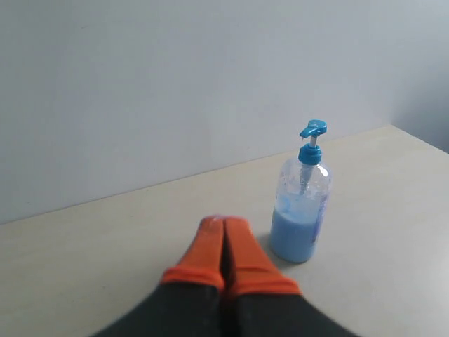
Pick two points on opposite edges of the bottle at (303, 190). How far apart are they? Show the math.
Physical size ≈ 8.2 cm
Edges: (277, 186), (328, 195)
Size in pixels = √((328 - 277)² + (195 - 186)²) = 52 px
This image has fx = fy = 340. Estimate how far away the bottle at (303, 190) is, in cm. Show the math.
Distance = focal length · physical size / size in pixels = 340 · 8.2 / 52 = 53.6 cm
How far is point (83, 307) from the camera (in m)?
0.526
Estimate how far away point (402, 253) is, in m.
0.638
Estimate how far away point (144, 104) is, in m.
0.683
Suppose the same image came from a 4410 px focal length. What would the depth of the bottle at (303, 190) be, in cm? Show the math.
Distance = focal length · physical size / size in pixels = 4410 · 8.2 / 52 = 695.4 cm
